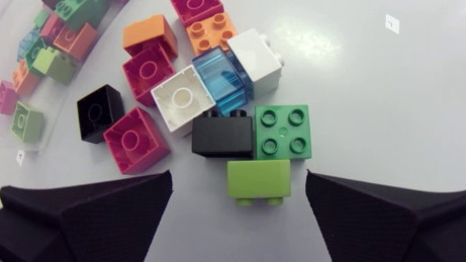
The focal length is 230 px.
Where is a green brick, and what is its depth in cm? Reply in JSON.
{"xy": [280, 131], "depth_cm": 12.7}
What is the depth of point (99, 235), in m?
0.050
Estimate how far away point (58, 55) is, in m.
0.139
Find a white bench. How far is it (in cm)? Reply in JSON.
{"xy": [409, 85], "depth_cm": 14.6}
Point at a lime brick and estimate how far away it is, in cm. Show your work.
Position in the image: (260, 180)
Endpoints: (226, 183), (289, 181)
Apparent span = sqrt((289 - 226)^2 + (183 - 181)^2) = 63 px
Actual span ≈ 3.1 cm
Distance = focal length * actual span / apparent span = 230 * 3.1 / 63 = 11.3 cm
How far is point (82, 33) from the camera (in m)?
0.155
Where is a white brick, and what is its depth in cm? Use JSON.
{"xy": [183, 98], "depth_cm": 13.6}
